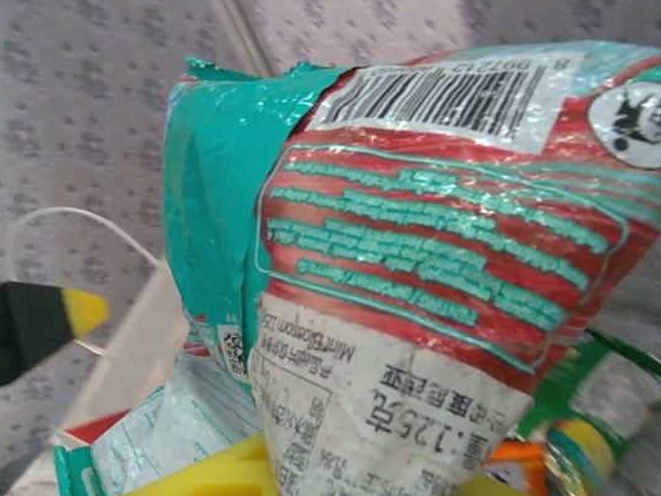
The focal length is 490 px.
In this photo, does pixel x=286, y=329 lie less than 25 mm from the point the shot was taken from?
No

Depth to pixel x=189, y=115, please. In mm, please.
102 mm

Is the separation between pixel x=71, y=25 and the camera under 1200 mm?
Yes

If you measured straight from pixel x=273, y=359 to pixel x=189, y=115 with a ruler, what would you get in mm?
62 mm

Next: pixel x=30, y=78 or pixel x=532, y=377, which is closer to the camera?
Pixel x=532, y=377

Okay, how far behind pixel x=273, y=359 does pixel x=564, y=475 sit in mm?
342 mm

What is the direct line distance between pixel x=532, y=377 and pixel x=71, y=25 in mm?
694 mm

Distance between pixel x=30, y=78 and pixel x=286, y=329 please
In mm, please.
652 mm

